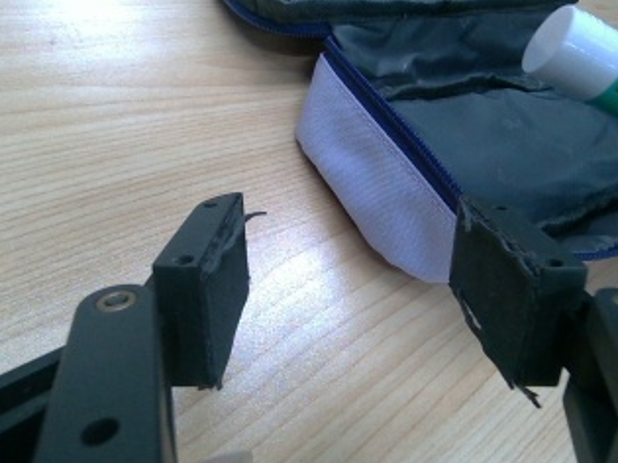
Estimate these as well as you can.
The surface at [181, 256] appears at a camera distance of 7.7 centimetres.
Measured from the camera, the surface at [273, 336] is 14.0 centimetres away.
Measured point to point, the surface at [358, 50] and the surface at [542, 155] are 11.1 centimetres apart.
